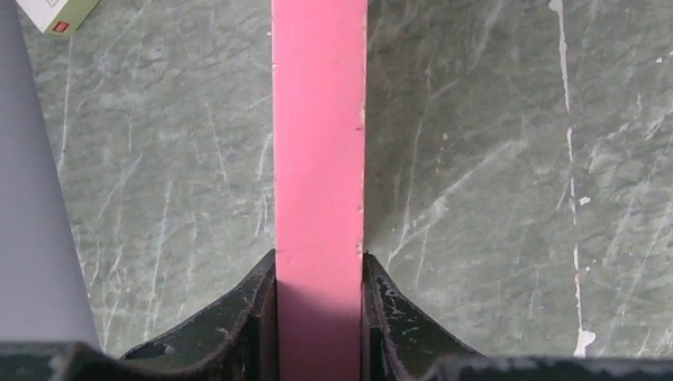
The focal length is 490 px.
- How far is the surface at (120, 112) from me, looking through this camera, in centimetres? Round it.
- 49 cm.
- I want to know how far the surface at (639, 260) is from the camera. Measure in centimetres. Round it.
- 40 cm.
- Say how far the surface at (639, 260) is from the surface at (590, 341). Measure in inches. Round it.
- 3 in.
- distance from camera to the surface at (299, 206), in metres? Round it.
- 0.11 m.
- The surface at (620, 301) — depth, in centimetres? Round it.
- 41 cm.
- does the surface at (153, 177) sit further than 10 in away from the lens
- Yes.
